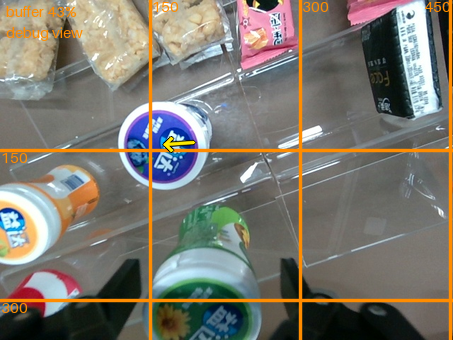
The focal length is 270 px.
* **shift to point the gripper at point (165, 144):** 29 mm left, then 67 mm up
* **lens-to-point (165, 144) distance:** 166 mm
